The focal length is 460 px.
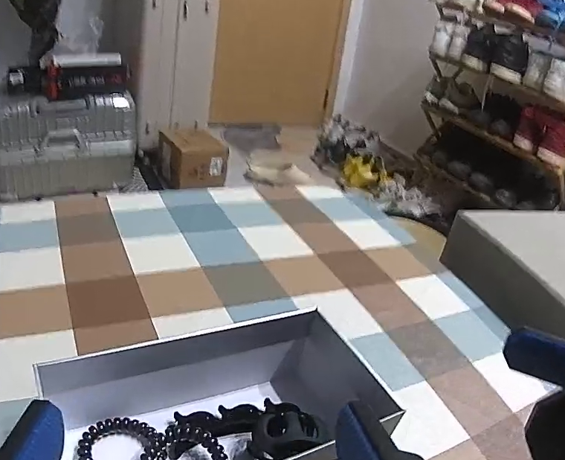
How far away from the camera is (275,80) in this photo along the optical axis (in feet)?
7.682

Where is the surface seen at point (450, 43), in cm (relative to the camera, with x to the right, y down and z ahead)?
(62.5, -67.7, 148.3)

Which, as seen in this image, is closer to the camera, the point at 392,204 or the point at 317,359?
the point at 317,359

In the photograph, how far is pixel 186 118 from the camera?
166.9 centimetres

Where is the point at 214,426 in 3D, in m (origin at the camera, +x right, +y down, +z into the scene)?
(-0.039, 0.119, 0.258)

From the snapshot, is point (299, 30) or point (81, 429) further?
point (299, 30)

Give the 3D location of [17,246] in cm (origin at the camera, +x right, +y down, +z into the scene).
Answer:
(-26.0, 1.0, 39.9)

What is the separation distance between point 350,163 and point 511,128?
661 mm

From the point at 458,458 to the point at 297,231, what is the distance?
311mm

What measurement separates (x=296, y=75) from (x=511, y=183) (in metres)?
1.321

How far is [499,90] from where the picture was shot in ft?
5.051

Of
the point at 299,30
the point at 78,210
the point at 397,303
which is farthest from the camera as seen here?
the point at 299,30

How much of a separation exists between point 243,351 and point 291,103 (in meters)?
2.301

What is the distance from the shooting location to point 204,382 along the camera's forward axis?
0.914 ft

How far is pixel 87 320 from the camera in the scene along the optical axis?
331 mm

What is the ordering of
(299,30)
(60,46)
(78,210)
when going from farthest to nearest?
1. (299,30)
2. (60,46)
3. (78,210)

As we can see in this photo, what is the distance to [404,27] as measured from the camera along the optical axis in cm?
207.9

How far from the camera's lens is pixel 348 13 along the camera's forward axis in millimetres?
2298

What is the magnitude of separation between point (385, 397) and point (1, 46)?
196.9 centimetres

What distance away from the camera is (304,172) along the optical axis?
1876 mm

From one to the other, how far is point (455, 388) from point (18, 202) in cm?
138.0

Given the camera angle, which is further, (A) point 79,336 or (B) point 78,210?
(B) point 78,210

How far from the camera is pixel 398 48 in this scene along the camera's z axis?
2.137 m
